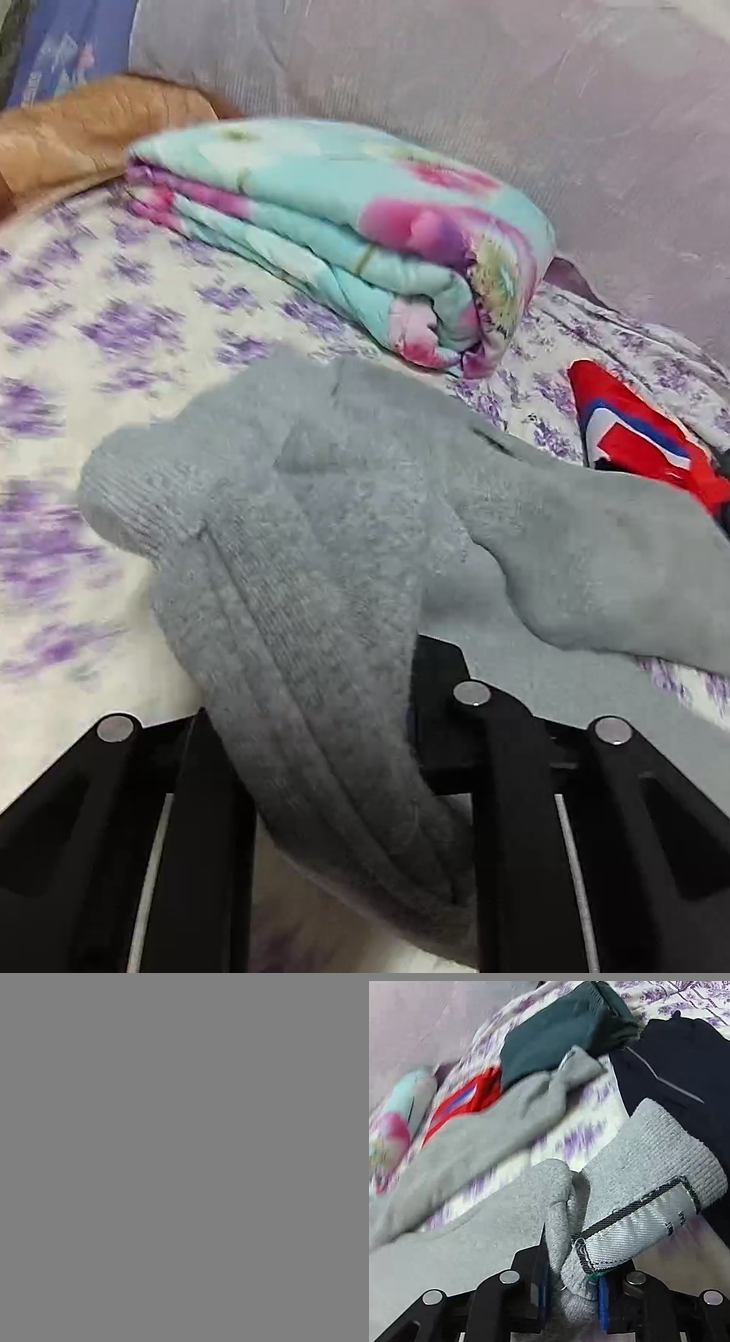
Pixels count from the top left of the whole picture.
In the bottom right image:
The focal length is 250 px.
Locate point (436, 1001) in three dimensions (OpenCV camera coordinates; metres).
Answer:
(-0.361, -0.491, 0.609)

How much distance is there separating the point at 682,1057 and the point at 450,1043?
0.733 m

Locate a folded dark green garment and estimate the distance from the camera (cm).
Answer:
[567, 1025], 38.8 cm

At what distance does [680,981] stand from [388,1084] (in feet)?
3.272

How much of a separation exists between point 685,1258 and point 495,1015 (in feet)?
2.370

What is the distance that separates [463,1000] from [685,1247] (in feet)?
2.594

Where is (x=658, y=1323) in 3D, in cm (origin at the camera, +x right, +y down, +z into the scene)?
(2.8, 4.3, 5.2)

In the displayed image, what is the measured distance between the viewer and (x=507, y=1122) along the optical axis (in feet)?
1.183

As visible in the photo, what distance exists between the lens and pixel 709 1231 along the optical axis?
5.82 inches

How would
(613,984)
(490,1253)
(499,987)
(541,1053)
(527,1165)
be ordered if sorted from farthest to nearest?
1. (499,987)
2. (613,984)
3. (541,1053)
4. (527,1165)
5. (490,1253)

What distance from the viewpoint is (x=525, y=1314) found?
0.066 meters

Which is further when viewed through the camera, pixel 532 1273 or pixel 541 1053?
pixel 541 1053

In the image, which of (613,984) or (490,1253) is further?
(613,984)

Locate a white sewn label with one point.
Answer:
[637, 1226]

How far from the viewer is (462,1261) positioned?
0.191 meters

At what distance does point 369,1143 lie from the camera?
54.0 centimetres

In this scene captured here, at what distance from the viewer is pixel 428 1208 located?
361mm

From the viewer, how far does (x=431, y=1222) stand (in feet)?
1.134

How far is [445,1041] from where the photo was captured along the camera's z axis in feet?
2.353

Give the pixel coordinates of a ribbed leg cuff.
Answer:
(658,1181)
